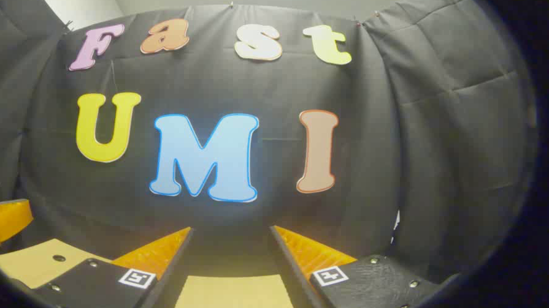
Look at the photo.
From where this photo was taken, how far away is the surface at x=95, y=82? Spell it out.

forty-nine centimetres

Estimate depth: the surface at x=344, y=157. Spell it out.

sixty-nine centimetres

Depth of the surface at x=240, y=24 from the viewer? Spell it out.

seventy-three centimetres

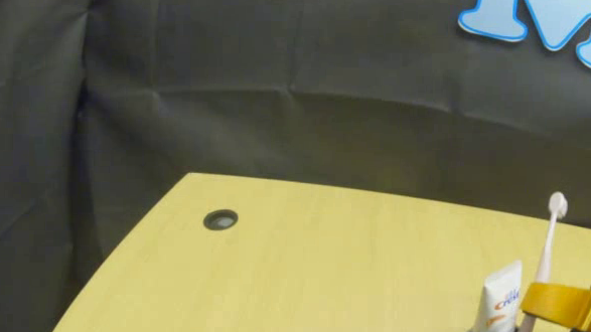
From where this photo was taken, how far away is the surface at x=258, y=304? Spell it out.

thirty-seven centimetres

Estimate depth: the wooden desktop at x=271, y=299. Spell it out.

thirty-seven centimetres

Depth of the toothpaste at x=497, y=316 from the viewer? Spell it out.

seventeen centimetres

